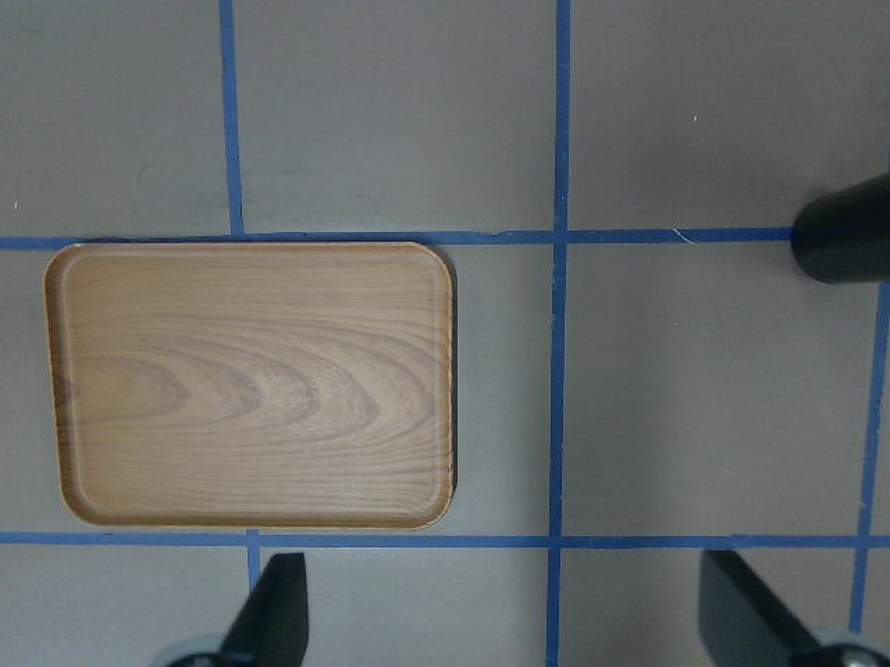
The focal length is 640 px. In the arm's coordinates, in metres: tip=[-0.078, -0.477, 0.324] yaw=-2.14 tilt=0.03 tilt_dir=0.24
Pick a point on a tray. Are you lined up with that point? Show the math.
Tray: pixel (242, 382)
Where the gripper would land: (477, 369)
Gap right in the image ≈ -0.184 m
Gap up in the image ≈ -0.008 m
Image right, in the arm's axes = (cos(yaw), sin(yaw)) = (cos(-2.14), sin(-2.14)) = (-0.539, -0.842)
Image up, in the arm's axes = (-sin(yaw), cos(yaw)) = (0.842, -0.539)
Move = gap right * image right + gap up * image up = -0.184 * (-0.539, -0.842) + (-0.008) * (0.842, -0.539) = (0.092, 0.159) m
Target = tip + move = (-0.078, -0.477) + (0.092, 0.159) = (0.014, -0.318) m
Length of the move = sqrt(0.092^2 + 0.159^2) = 0.184 m
Lined up (within 0.02 m)? 0.184 >= 0.02, so no
